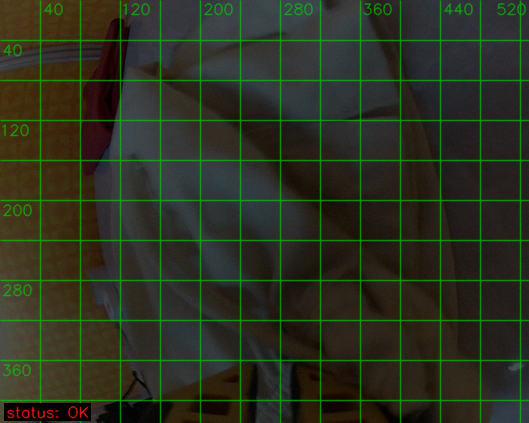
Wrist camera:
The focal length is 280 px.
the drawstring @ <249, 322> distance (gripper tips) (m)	0.02
